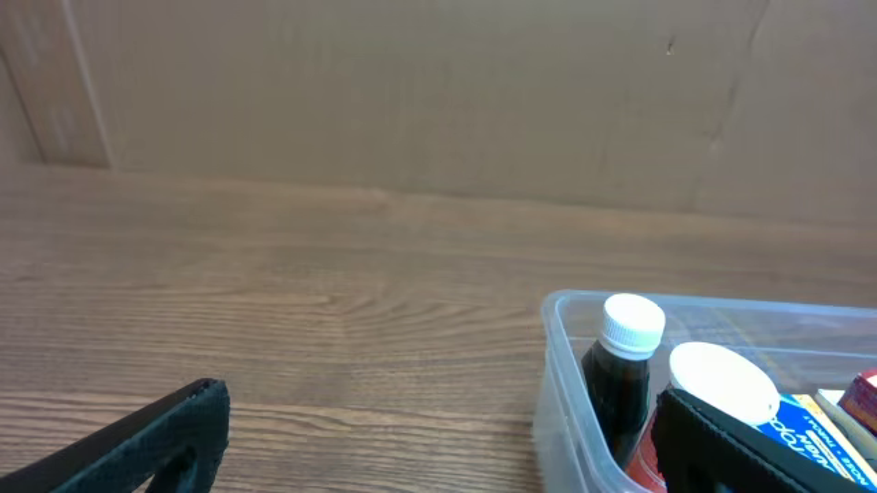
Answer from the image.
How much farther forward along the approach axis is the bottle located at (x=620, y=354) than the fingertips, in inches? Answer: Something like 4.0 in.
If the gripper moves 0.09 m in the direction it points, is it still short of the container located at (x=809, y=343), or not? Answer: Yes.
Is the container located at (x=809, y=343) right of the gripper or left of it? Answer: Right.
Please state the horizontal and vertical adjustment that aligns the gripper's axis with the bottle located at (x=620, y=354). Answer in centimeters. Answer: The sideways and vertical offset from the gripper's axis to the bottle located at (x=620, y=354) is 8.9 cm right and 7.1 cm down.
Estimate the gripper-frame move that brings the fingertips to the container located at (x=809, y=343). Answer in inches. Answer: It's 9.0 in right, 4.0 in down and 5.8 in forward in the gripper's frame.
